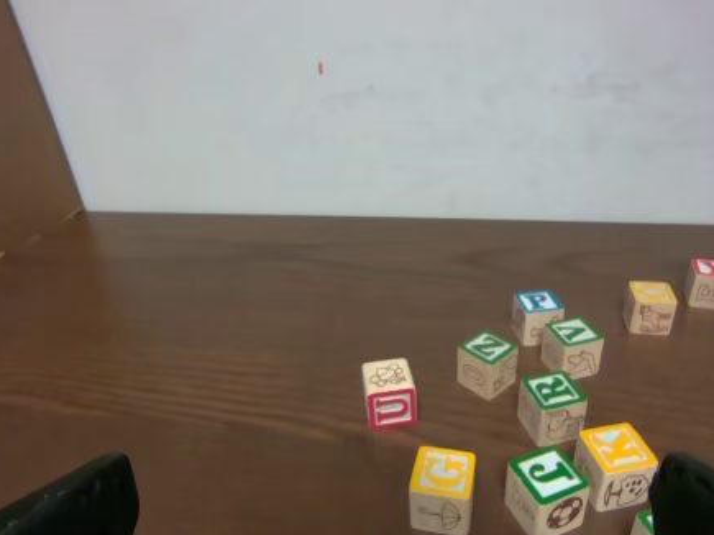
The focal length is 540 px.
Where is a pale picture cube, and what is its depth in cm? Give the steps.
Position in the image: (617, 461)
Edges: (586, 476), (652, 451)
Size in the image = √((652 - 586)² + (476 - 451)²) = 71 px
Actual size ≈ 3.6 cm
Depth = focal length × actual size / size in the image = 540 × 3.6 / 71 = 27.4 cm
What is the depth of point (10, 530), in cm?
6.6
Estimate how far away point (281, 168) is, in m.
0.634
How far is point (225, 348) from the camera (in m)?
0.421
